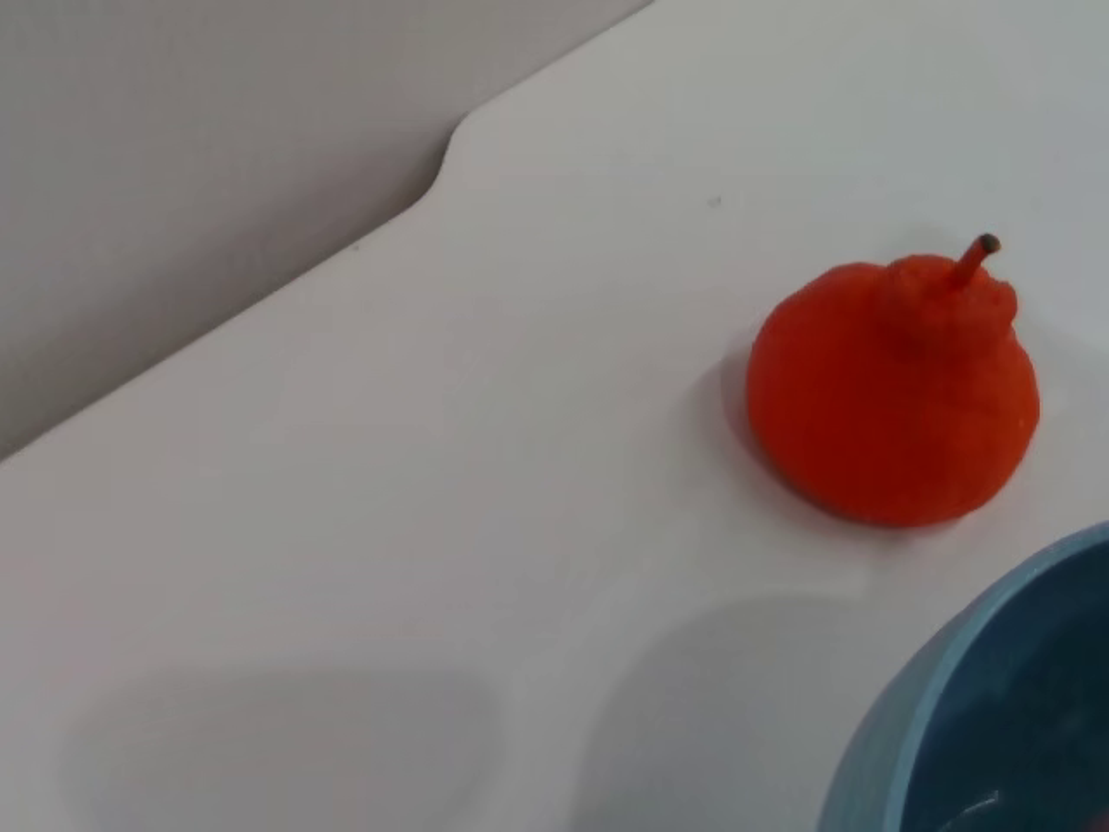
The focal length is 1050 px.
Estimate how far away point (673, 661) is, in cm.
29.0
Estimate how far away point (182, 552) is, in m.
0.298
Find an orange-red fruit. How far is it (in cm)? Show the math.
Location: (894, 399)
Edge pixels: (863, 264), (919, 524)
Size in pixels = √((919 − 863)² + (524 − 264)²) = 266 px
Actual size ≈ 7.7 cm
Distance from the camera = focal length × actual size / size in pixels = 1050 × 7.7 / 266 = 30.4 cm
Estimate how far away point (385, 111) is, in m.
0.387
